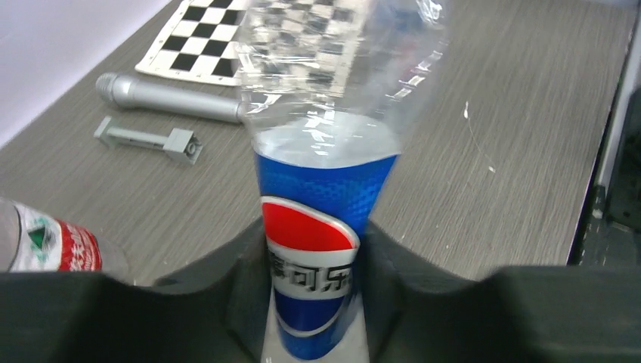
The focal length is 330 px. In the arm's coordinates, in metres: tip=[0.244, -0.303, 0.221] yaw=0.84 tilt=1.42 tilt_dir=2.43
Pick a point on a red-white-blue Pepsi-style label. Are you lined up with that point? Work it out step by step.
Red-white-blue Pepsi-style label: at (317, 227)
Where the gripper would land, going straight down: (313, 222)
Gap right in the image: about 0.009 m
Gap up in the image: about -0.023 m
Image right, in the arm's axes = (cos(yaw), sin(yaw)) = (cos(0.84), sin(0.84)) = (0.667, 0.745)
Image up, in the arm's axes = (-sin(yaw), cos(yaw)) = (-0.745, 0.667)
Move = gap right * image right + gap up * image up = 0.009 * (0.667, 0.745) + (-0.023) * (-0.745, 0.667) = (0.023, -0.009) m
Goal = tip + move = (0.244, -0.303) + (0.023, -0.009) = (0.267, -0.312) m
Length of the move = sqrt(0.023^2 + (-0.009)^2) = 0.025 m
Lined up (within 0.02 m)? 0.025 >= 0.02, so no
